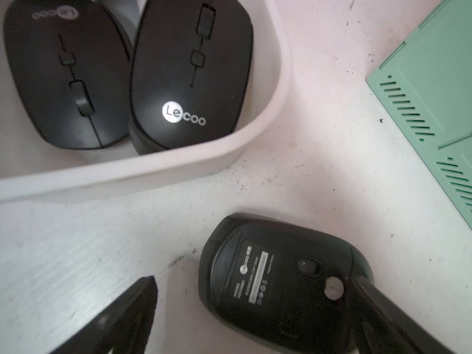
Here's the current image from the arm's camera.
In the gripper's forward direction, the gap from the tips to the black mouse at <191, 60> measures 49 millimetres.
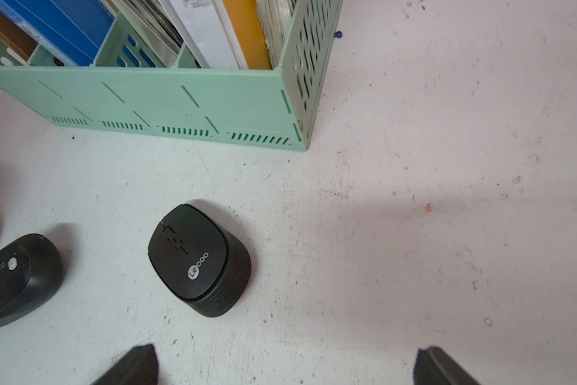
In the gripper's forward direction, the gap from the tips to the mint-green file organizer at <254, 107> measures 164 millimetres.
